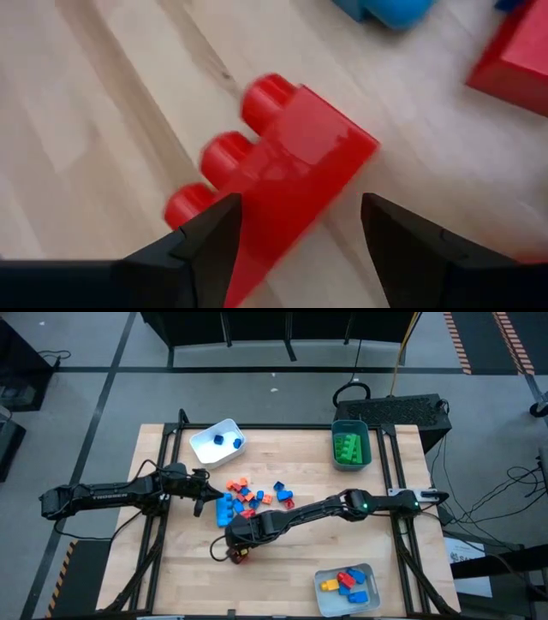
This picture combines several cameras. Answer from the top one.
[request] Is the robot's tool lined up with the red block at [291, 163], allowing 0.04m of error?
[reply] Yes
